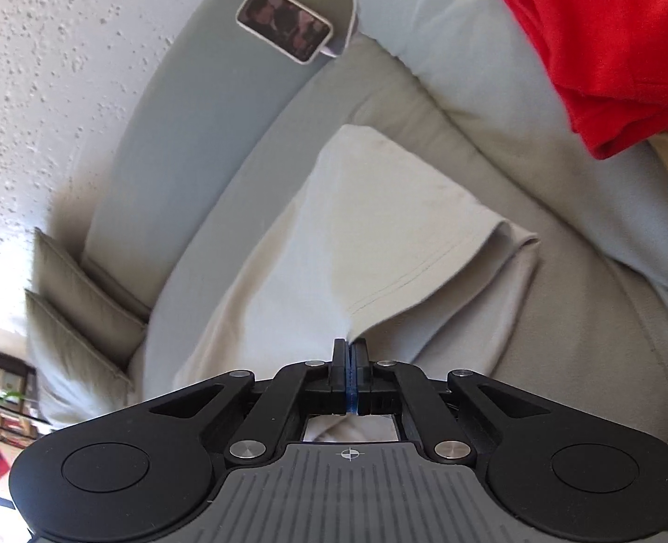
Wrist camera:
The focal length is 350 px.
<question>Camera-to-surface at (418,10) range (millimetres)?</question>
<answer>243</answer>
<question>Say the depth of the surface at (501,179). I need it in millimetres.</question>
<answer>187</answer>
<question>Compute the norm of the vector from the surface at (546,124) to the surface at (501,179). I need it in millimetres.</question>
<answer>46</answer>
<question>How much distance lies between the surface at (173,263) and the surface at (585,326), point to point (millimetres)?</question>
<answer>775</answer>
<question>the depth at the surface at (173,263) (millimetres)?</question>
<answer>732</answer>
<question>The surface at (542,95) and the surface at (585,326): which of them is farther from the lens?</question>
<answer>surface at (542,95)</answer>
<question>depth from camera for the surface at (523,325)
I need it in millimetres.</question>
<answer>143</answer>
<question>What's the as-the-crow-flies distance from the surface at (523,325) to the surface at (542,95) (millimetres)?</question>
<answer>126</answer>
